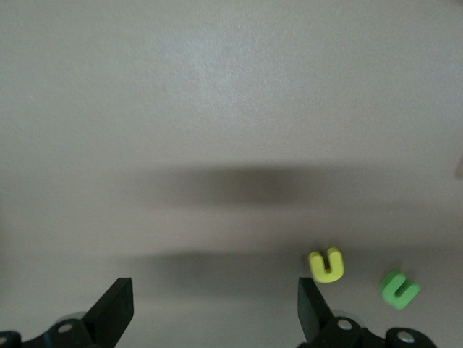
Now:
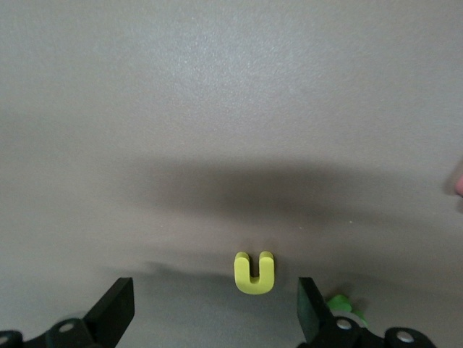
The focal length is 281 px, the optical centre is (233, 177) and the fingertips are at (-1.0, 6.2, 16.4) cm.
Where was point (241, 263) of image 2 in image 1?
[316, 260]
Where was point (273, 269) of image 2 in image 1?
[342, 260]
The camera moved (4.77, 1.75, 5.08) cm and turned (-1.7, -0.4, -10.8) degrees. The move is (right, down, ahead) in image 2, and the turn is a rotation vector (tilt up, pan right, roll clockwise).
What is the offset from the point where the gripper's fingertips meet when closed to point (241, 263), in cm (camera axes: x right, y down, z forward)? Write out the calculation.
Same point in image 1: (316, 260)
Lens distortion: small
Without the rotation = (316, 260) rotated by (1.7, 0.4, 10.8) degrees = (301, 265)
Disparity in x = 301 - 241 = 60 px
Pixels from centre = 301 - 233 = 68 px
Depth = (focal length × move right - pixels from centre × move ahead) / disparity = (281 × 4.77 - 68 × 5.08) / 60 = (1340.37 - 345.44) / 60 = 994.93 / 60 = 16.6 cm
Right of the camera = (x - centre x) × depth / focal length = (241 - 233) × 16.6 / 281 = 0.5 cm
Down from the camera = (y - centre y) × depth / focal length = (263 - 177) × 16.6 / 281 = 5.1 cm
From the fingertips = (right, down, depth) - fingertips = (0.5, 5.1, 16.6) - (-1.0, 6.2, 16.4) = (1.5, -1.1, 0.2) cm
Is that point where the fingertips would close? maybe
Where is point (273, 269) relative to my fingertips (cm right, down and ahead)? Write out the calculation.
Same point in image 1: (342, 260)
Lens distortion: small
Without the rotation = (342, 260) rotated by (1.7, 0.4, 10.8) degrees = (327, 270)
Disparity in x = 327 - 273 = 54 px
Pixels from centre = 327 - 233 = 94 px
Depth = (focal length × move right - pixels from centre × move ahead) / disparity = (281 × 4.77 - 94 × 5.08) / 54 = (1340.37 - 477.52) / 54 = 862.85 / 54 = 16.0 cm
Right of the camera = (x - centre x) × depth / focal length = (273 - 233) × 16.0 / 281 = 2.3 cm
Down from the camera = (y - centre y) × depth / focal length = (269 - 177) × 16.0 / 281 = 5.2 cm
From the fingertips = (right, down, depth) - fingertips = (2.3, 5.2, 16.0) - (-1.0, 6.2, 16.4) = (3.3, -1.0, -0.4) cm
Is that point where the fingertips would close? maybe
